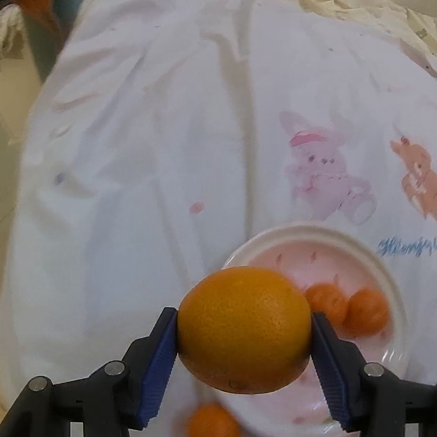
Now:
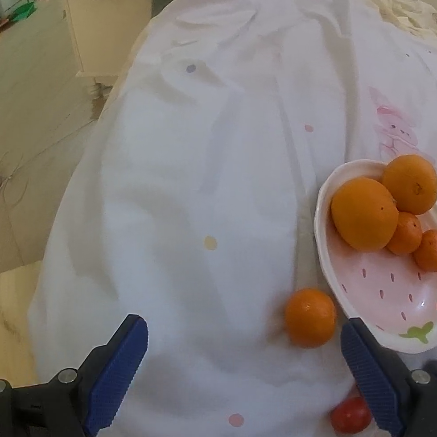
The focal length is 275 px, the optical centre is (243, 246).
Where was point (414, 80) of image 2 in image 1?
[341, 81]
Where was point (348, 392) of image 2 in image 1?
out of view
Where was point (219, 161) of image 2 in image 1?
[98, 294]
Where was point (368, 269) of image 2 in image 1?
hidden
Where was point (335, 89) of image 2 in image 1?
[233, 135]
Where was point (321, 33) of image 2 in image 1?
[219, 58]
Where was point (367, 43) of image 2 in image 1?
[279, 52]
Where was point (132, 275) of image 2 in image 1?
hidden
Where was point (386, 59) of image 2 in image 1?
[304, 65]
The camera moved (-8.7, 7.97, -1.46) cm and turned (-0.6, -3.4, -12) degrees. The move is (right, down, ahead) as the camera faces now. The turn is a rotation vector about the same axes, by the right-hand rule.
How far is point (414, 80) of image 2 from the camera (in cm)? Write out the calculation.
Same point in image 1: (341, 81)
Lens distortion: too large to triangulate
Estimated depth ≈ 37.8 cm
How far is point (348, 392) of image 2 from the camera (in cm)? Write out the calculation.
Same point in image 1: out of view, so can't triangulate
Estimated depth ≈ 19.1 cm
